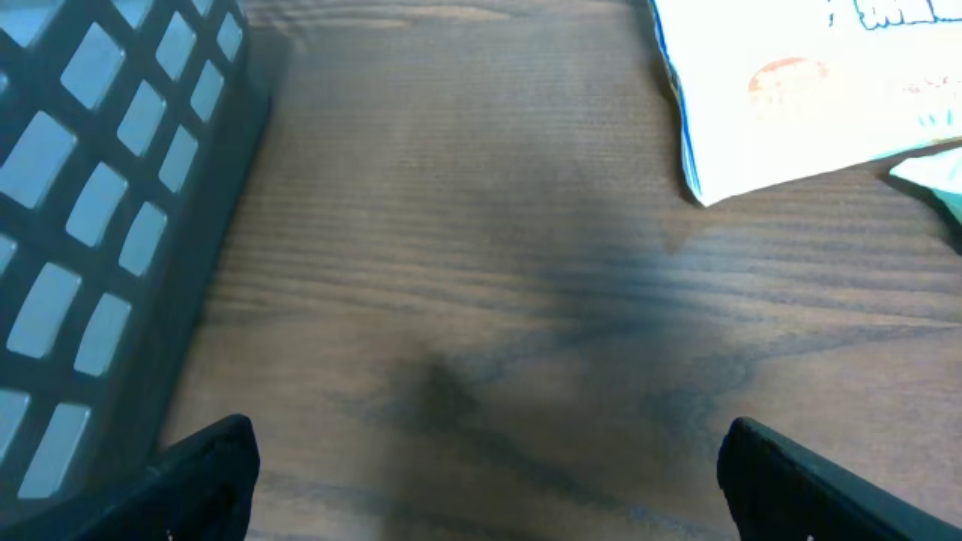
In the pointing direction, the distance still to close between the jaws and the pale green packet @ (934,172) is 4.4 in.
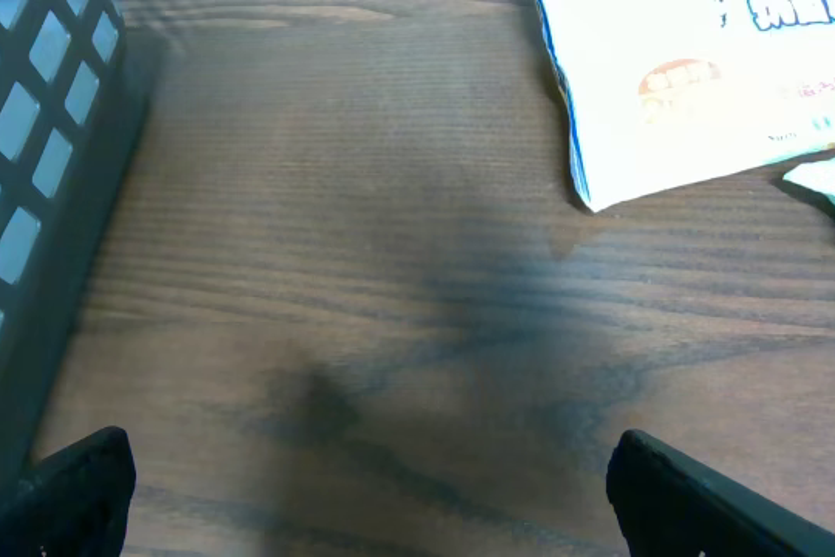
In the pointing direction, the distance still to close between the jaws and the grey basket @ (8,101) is 3.9 in.
